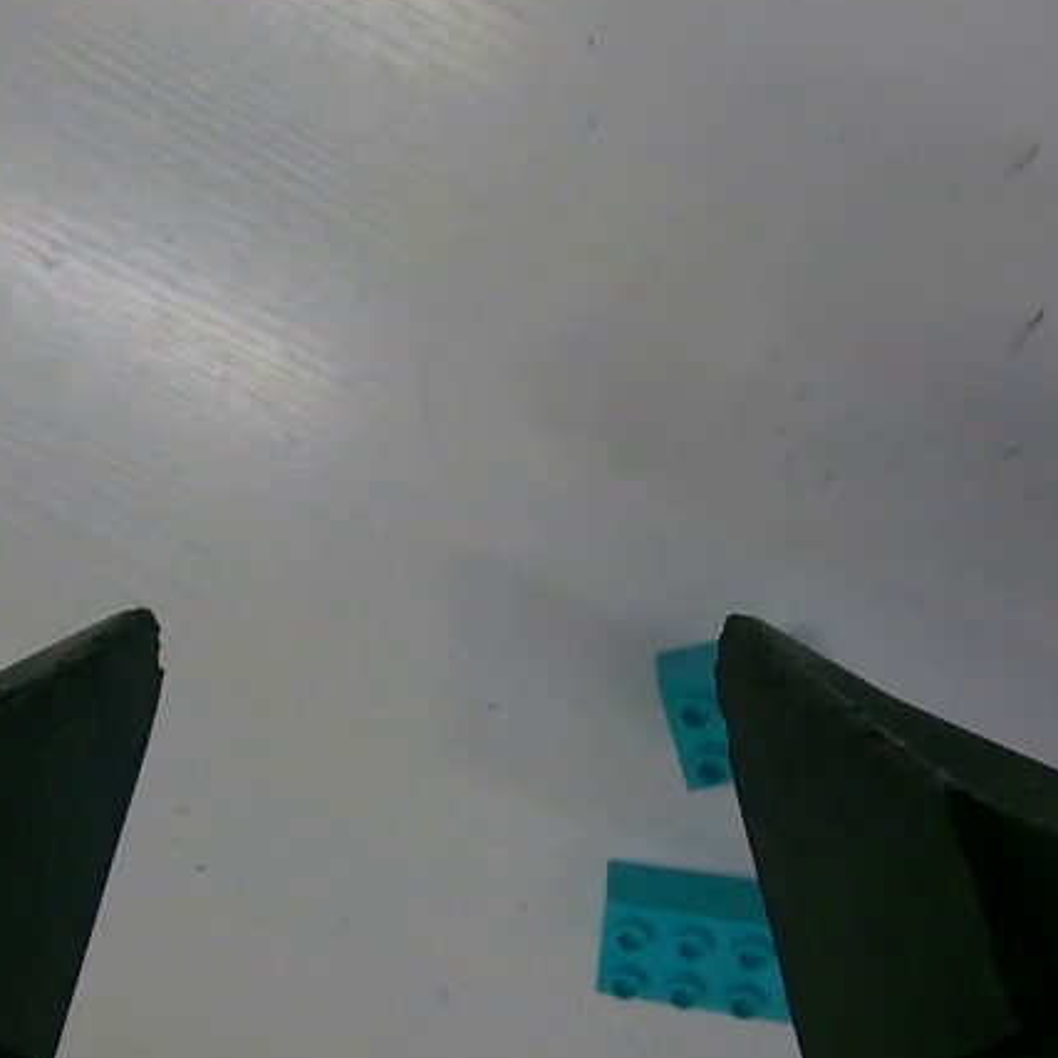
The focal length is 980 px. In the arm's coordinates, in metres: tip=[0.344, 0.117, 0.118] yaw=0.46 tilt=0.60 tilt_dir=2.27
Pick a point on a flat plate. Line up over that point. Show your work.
Flat plate: at (682, 937)
Spot straight below the gripper: (518, 467)
Error right in the image ≈ 0.047 m
Error up in the image ≈ -0.123 m
Image right, in the arm's axes = (cos(yaw), sin(yaw)) = (cos(0.46), sin(0.46)) = (0.896, 0.444)
Image up, in the arm's axes = (-sin(yaw), cos(yaw)) = (-0.444, 0.896)
Move = error right × image right + error up × image up = 0.047 × (0.896, 0.444) + (-0.123) × (-0.444, 0.896) = (0.097, -0.089) m
Goal = tip + move = (0.344, 0.117) + (0.097, -0.089) = (0.441, 0.028) m
Length of the move = √(0.097² + (-0.089)²) = 0.132 m
Already lined up (within 0.02 m)? 0.132 ≥ 0.02, so no
